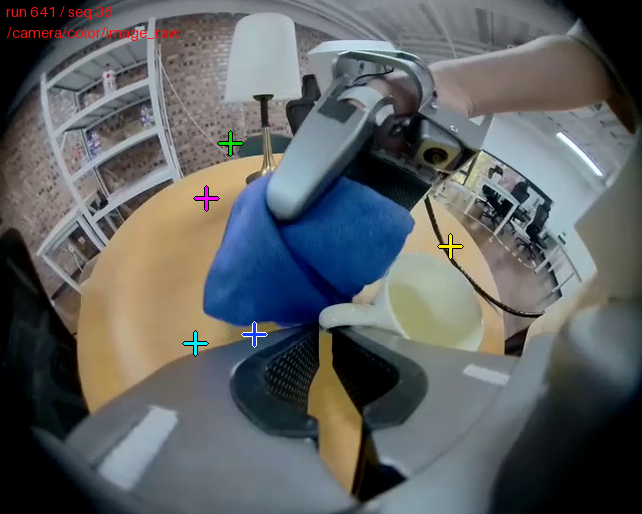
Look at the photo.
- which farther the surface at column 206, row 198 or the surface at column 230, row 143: The surface at column 230, row 143.
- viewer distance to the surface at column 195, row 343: 123 mm.
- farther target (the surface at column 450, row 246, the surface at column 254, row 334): The surface at column 450, row 246.
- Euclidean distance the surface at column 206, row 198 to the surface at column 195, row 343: 347 mm.
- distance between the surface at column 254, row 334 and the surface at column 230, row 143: 2287 mm.
